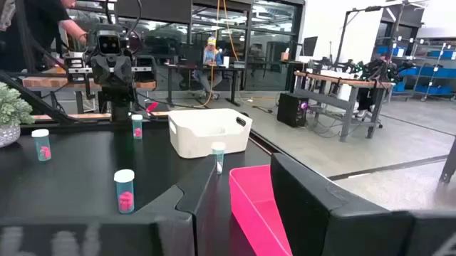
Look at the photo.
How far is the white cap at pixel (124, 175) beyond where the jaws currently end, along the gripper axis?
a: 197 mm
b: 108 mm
a: 197 mm
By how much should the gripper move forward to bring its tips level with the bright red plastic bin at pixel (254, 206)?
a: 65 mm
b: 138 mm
b: 138 mm
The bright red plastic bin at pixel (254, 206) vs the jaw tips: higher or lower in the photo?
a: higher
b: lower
b: lower
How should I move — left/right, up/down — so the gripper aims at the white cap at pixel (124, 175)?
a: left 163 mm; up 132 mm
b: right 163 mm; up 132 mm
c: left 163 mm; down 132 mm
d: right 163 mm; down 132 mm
c: left 163 mm; down 132 mm
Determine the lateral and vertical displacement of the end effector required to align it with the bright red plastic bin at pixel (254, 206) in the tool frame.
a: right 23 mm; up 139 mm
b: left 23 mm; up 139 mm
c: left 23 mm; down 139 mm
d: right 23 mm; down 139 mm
d: right 23 mm; down 139 mm
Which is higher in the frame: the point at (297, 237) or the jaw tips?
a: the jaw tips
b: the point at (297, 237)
a: the jaw tips
